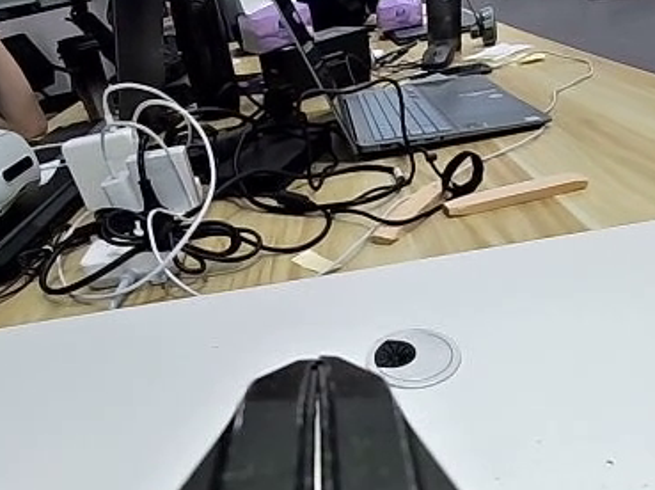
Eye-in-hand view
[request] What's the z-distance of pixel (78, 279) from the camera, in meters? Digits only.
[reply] 0.514
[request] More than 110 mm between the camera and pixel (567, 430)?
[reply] yes
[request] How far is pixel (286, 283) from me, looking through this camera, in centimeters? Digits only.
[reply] 43.8
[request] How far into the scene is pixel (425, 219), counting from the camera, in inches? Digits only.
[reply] 20.6
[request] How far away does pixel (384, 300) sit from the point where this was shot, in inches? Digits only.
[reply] 15.3
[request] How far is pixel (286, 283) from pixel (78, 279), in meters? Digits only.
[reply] 0.219
